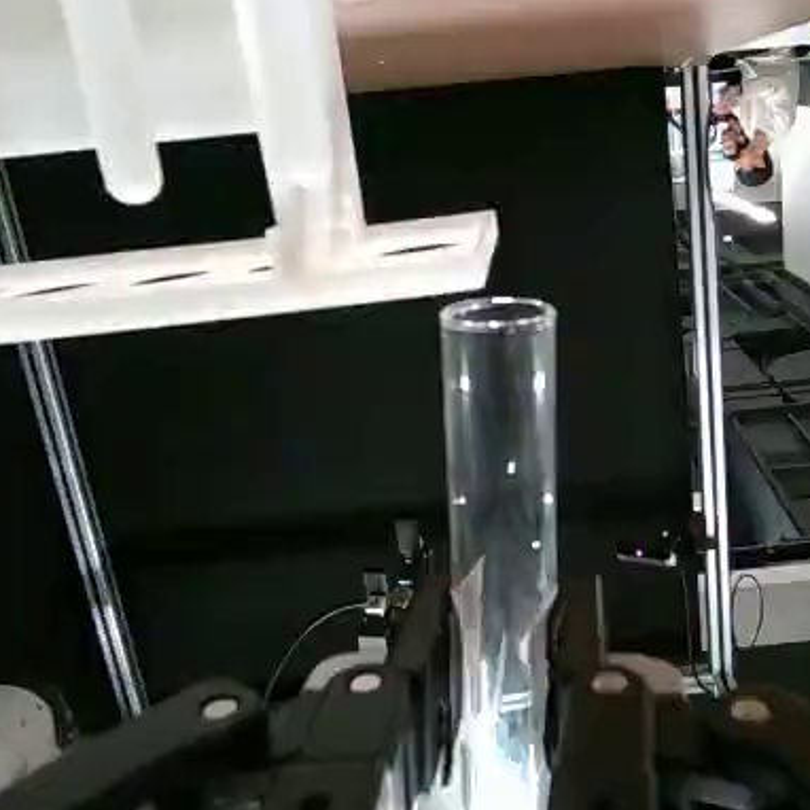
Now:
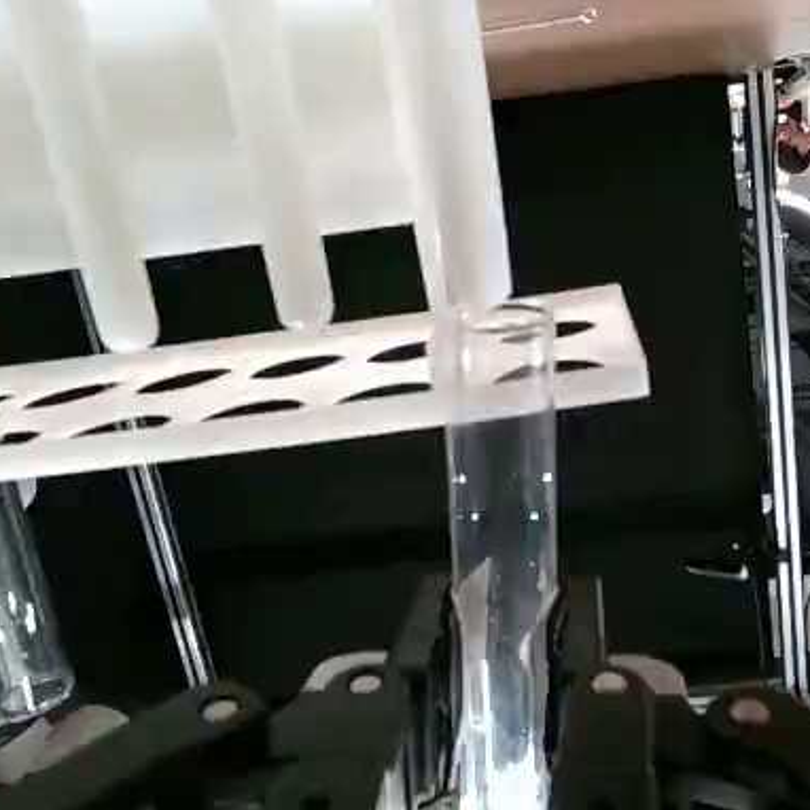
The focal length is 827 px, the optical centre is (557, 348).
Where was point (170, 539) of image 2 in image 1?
[92, 526]
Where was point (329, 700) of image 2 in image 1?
on the gripper
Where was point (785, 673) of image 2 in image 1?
[712, 666]
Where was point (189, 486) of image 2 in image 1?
[113, 471]
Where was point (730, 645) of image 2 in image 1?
[655, 635]
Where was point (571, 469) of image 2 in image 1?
hidden
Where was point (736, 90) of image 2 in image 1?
[675, 90]
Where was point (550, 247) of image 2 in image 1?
hidden
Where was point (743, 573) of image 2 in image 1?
[671, 561]
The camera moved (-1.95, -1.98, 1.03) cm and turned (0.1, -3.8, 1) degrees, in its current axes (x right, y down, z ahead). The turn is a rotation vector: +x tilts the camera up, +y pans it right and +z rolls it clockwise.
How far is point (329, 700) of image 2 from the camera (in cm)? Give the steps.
In image 1: it moves with the camera, so can't triangulate
Depth ≈ 10.4 cm
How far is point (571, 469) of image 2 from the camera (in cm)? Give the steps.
In image 1: hidden, so can't triangulate
Depth ≈ 150.2 cm
